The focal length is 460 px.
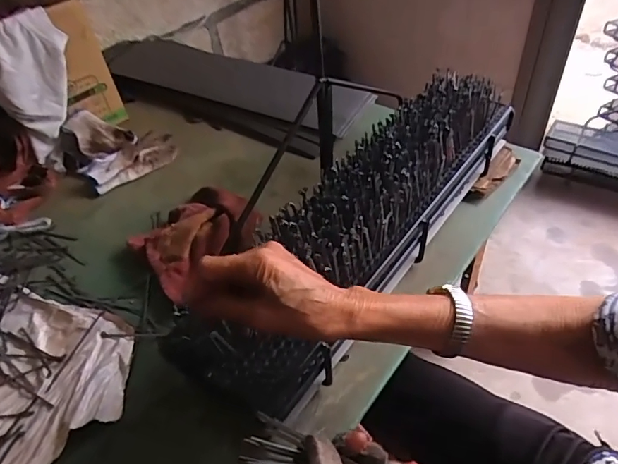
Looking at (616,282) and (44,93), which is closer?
(44,93)

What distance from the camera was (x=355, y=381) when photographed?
0.517 meters

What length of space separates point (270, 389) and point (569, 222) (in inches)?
53.56

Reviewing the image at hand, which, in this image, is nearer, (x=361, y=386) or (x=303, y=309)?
(x=303, y=309)

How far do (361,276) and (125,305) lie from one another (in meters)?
0.334

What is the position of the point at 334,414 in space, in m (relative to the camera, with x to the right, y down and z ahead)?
(0.028, 0.197, 0.498)

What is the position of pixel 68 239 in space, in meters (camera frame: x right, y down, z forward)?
(-0.378, 0.012, 0.746)

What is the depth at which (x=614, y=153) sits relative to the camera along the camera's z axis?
4.828 ft

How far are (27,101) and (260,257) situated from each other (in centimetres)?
67.3

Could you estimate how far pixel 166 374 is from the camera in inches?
20.98

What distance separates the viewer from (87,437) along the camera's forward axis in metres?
0.506

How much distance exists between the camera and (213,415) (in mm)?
495

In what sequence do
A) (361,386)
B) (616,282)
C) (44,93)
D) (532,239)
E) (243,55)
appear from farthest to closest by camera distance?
(243,55)
(532,239)
(616,282)
(44,93)
(361,386)

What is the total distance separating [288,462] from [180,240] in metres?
0.381

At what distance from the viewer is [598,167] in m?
1.475

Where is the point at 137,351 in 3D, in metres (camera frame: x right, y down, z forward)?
(-0.210, 0.147, 0.575)

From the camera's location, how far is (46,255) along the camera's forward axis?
2.368 ft

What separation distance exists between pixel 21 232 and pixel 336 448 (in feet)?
2.115

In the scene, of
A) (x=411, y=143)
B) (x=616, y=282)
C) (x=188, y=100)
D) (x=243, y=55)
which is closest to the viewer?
(x=411, y=143)

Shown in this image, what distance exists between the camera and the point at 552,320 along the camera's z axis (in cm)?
37.2

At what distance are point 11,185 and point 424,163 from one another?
703 mm

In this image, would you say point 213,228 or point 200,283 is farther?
point 213,228

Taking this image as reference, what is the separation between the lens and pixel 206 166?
874mm
